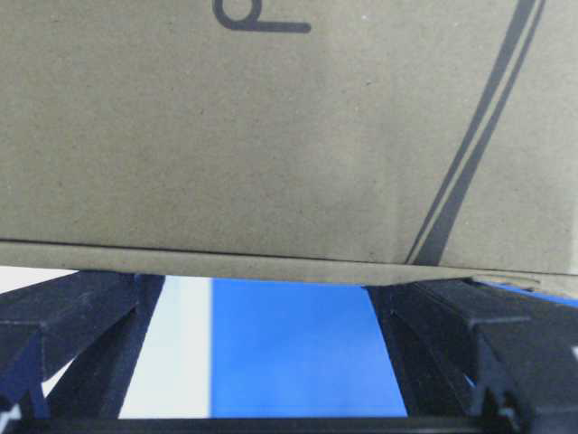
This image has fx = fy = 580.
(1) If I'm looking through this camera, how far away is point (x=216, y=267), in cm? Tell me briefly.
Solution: Looking through the camera, point (x=216, y=267) is about 12.1 cm away.
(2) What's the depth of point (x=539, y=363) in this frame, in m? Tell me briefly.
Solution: The range from the camera to point (x=539, y=363) is 0.080 m.
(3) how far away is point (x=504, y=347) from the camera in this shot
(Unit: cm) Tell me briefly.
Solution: The estimated depth of point (x=504, y=347) from the camera is 8.4 cm.
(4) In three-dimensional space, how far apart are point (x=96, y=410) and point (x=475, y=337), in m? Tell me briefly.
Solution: From point (x=96, y=410) to point (x=475, y=337) it is 0.074 m.
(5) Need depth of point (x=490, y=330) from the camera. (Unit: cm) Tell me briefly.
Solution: The camera sees point (x=490, y=330) at a depth of 8.9 cm.
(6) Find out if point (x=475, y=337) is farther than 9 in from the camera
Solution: no
